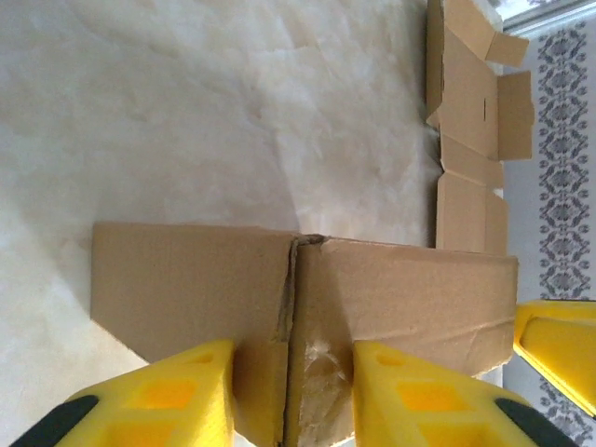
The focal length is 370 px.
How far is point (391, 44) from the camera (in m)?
0.393
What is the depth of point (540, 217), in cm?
64.9
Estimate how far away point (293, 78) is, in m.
0.292
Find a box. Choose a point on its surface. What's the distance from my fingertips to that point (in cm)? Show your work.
Where the fingertips would meet: at (295, 360), depth ≈ 9.4 cm
Box: at (294, 297), depth ≈ 8.1 cm
Ahead = object depth - fingertip depth = 8.1 - 9.4 = -1.3 cm
Right of the fingertips ≈ 0.0 cm
Down from the fingertips ≈ -1.9 cm
Total distance = √(ahead² + right² + down²) = √((-1.3)² + 0.0² + (-1.9)²) = 2.3 cm
